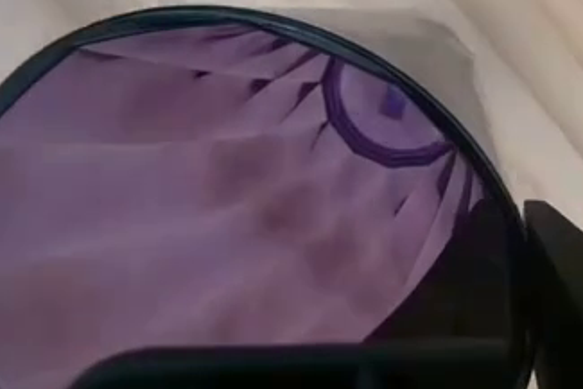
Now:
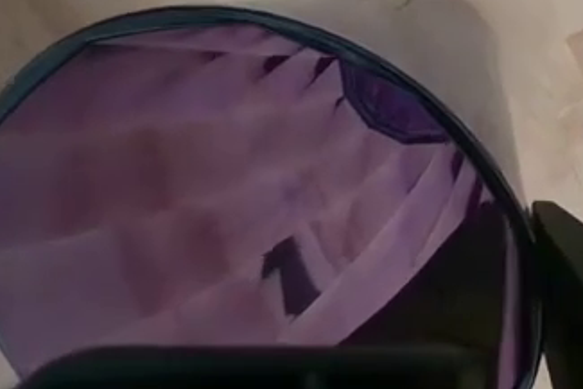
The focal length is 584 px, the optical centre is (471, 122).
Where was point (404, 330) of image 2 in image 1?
on the gripper
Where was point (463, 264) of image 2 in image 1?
on the gripper
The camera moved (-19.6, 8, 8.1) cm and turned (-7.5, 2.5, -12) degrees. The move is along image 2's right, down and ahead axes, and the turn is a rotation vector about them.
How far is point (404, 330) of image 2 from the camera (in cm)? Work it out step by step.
Match in image 1: it moves with the camera, so can't triangulate
Depth: about 6.1 cm
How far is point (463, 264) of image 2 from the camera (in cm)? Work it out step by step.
Match in image 1: it moves with the camera, so can't triangulate
Depth: about 7.8 cm
